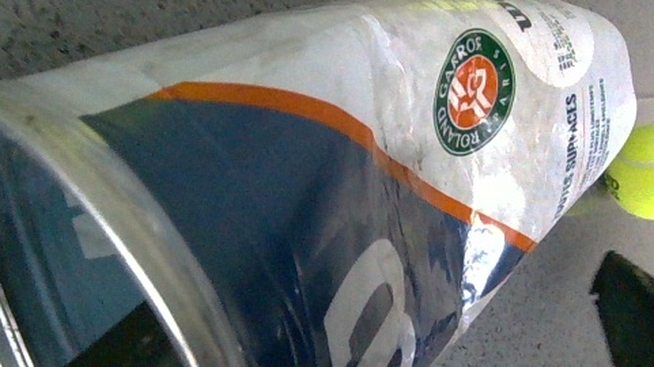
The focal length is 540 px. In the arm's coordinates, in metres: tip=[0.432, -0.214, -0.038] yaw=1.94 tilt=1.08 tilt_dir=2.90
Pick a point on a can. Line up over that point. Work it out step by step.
Can: at (352, 125)
Going straight down, the gripper lands at: (401, 275)
Error right in the picture ≈ -0.018 m
Error up in the picture ≈ 0.024 m
Picture right, in the arm's axes = (cos(yaw), sin(yaw)) = (cos(1.94), sin(1.94)) = (-0.361, 0.933)
Picture up, in the arm's axes = (-sin(yaw), cos(yaw)) = (-0.933, -0.361)
Move = error right * picture right + error up * picture up = -0.018 * (-0.361, 0.933) + 0.024 * (-0.933, -0.361) = (-0.016, -0.025) m
Target = tip + move = (0.432, -0.214) + (-0.016, -0.025) = (0.416, -0.239) m
Length of the move = sqrt((-0.016)^2 + (-0.025)^2) = 0.030 m
Lined up already (within 0.02 m)? 0.030 >= 0.02, so no
